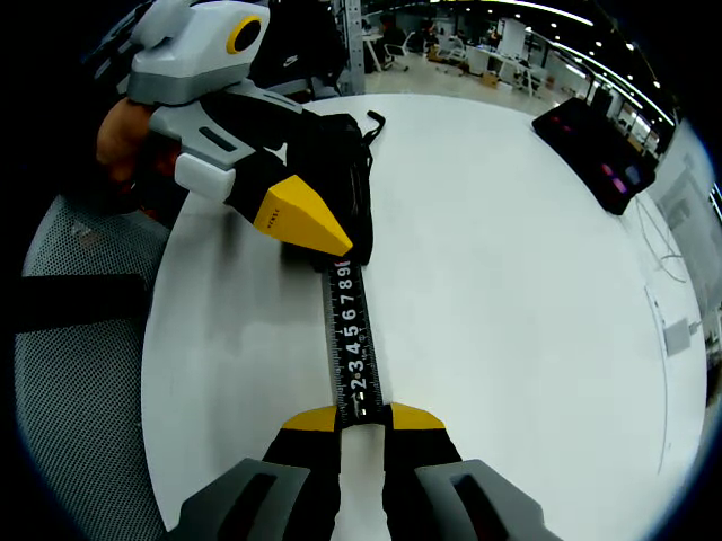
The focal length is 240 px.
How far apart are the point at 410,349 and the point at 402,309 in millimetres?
27

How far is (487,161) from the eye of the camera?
21.0 centimetres

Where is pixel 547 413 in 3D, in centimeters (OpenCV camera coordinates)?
(12.4, 8.5, 10.8)

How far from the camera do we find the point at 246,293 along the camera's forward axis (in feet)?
0.54

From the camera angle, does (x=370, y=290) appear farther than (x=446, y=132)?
No

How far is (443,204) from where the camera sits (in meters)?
0.18

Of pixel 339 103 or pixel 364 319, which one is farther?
pixel 339 103

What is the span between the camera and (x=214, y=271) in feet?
0.58

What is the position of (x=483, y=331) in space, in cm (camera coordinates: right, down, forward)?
(7.7, 2.8, 13.7)

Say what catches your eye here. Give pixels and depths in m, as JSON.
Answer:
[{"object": "blade", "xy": [350, 327], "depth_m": 0.123}]

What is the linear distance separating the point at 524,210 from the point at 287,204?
204 millimetres

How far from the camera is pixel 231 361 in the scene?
141 millimetres

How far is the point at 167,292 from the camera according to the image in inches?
6.72

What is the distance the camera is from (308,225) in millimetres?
117

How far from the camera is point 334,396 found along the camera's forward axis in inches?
5.10

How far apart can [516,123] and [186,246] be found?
502 mm

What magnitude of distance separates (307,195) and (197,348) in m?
0.14

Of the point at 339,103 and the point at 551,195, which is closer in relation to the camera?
the point at 551,195
